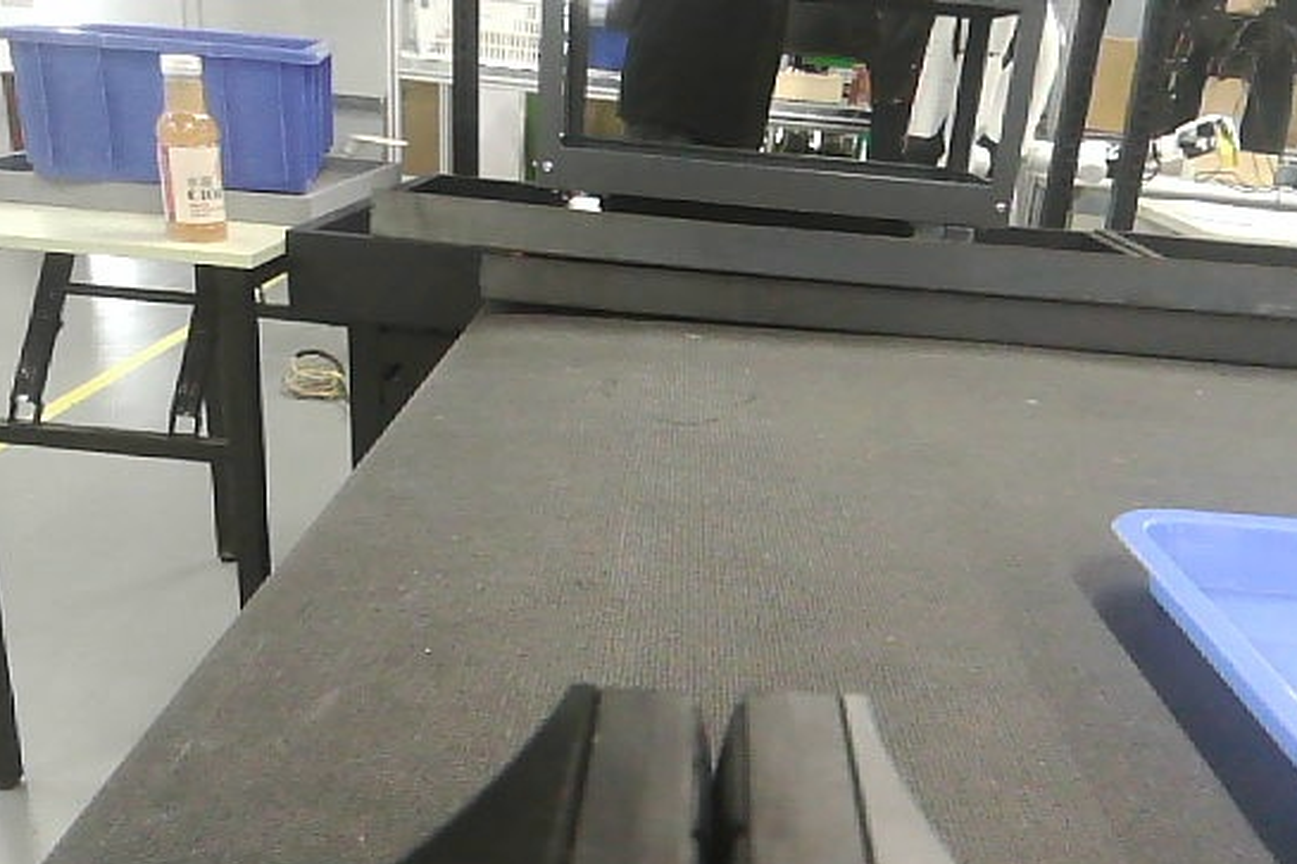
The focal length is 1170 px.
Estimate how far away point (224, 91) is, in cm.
134.0
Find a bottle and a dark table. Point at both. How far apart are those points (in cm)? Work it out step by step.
Bottle: pixel (189, 148), depth ~ 114.4 cm
Dark table: pixel (672, 524), depth ~ 56.8 cm
Difference across the image ~ 59.7 cm
Depth difference = 114.4 - 56.8 = 57.6 cm
Distance = sqrt(difference across the image**2 + depth difference**2) = sqrt(59.7**2 + 57.6**2) = 83.0 cm
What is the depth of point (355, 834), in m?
0.331
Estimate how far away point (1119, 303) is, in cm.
95.1
